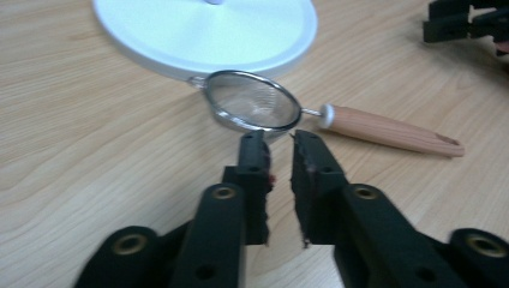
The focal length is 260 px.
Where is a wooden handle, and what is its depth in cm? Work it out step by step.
Location: (358, 124)
Edge pixels: (389, 146), (395, 120)
Apparent span = √((395 − 389)² + (146 − 120)²) = 27 px
Real span ≈ 2.0 cm
Depth = focal length × real span / apparent span = 260 × 2.0 / 27 = 19.3 cm
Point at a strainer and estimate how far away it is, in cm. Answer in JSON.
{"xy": [253, 105], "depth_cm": 20.4}
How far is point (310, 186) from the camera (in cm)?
8.1
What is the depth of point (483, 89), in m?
0.277
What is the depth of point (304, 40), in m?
0.246
